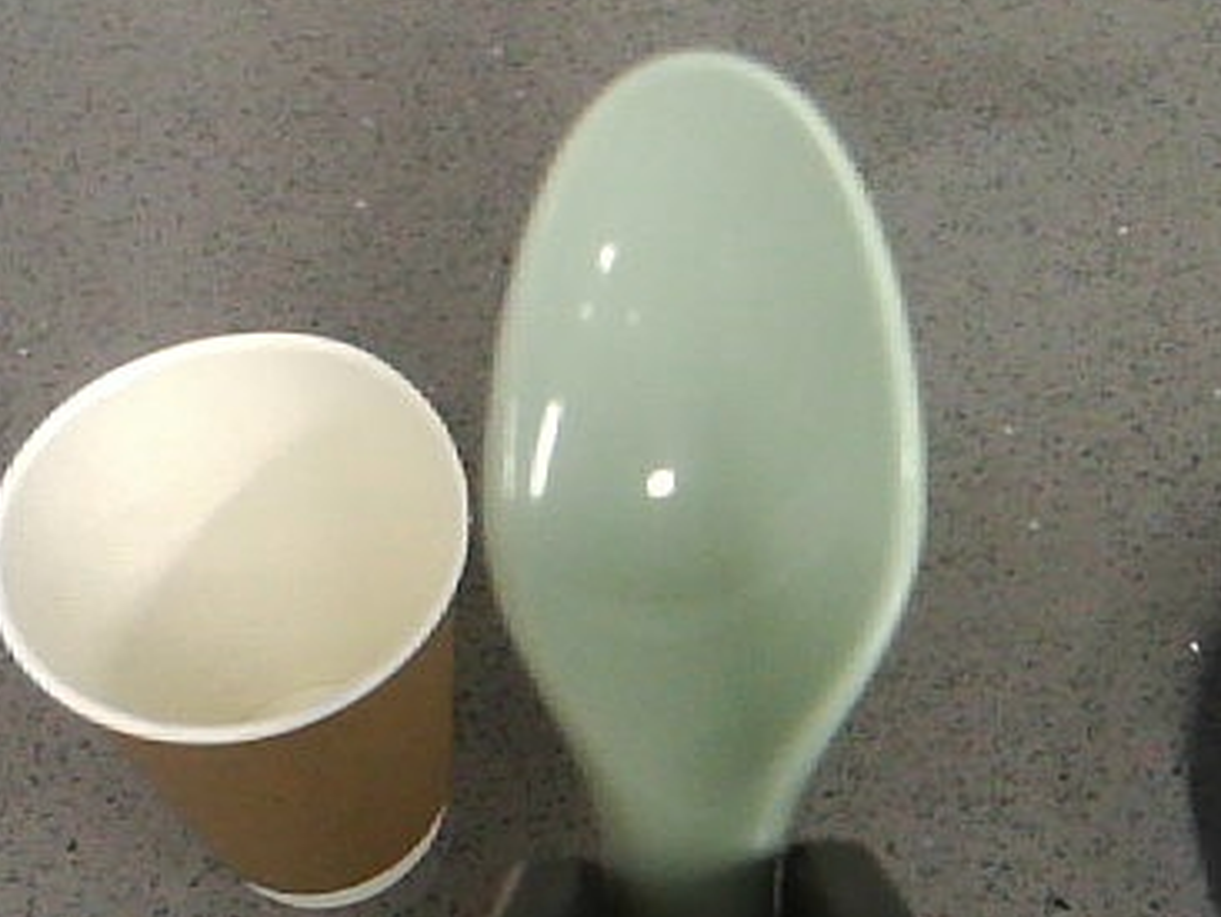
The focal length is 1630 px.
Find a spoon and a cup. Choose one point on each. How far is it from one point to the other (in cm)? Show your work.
Spoon: pixel (702, 445), depth ≈ 12.6 cm
Cup: pixel (228, 538), depth ≈ 35.8 cm
Difference in the image plane ≈ 10.0 cm
Depth difference = 35.8 − 12.6 = 23.2 cm
Distance = √(difference in the image plane² + depth difference²) = √(10.0² + 23.2²) = 25.3 cm
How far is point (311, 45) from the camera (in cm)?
55.4
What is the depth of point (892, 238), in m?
0.517
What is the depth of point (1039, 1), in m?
0.577
